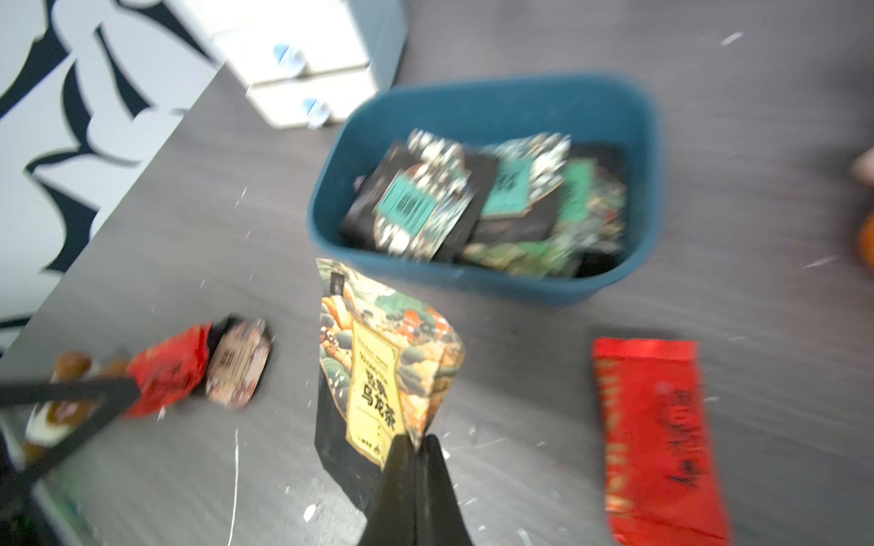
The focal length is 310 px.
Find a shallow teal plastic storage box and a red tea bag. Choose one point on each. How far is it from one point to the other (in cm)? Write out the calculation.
Shallow teal plastic storage box: at (593, 107), depth: about 23.3 cm
Red tea bag: at (666, 508), depth: about 16.4 cm
Difference in the image plane: about 23.7 cm
Depth difference = 23.3 - 16.4 = 6.9 cm
Distance = sqrt(difference in the image plane^2 + depth difference^2) = sqrt(23.7^2 + 6.9^2) = 24.7 cm
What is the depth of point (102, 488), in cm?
28.3
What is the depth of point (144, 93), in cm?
50.9
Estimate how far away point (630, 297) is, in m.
0.22
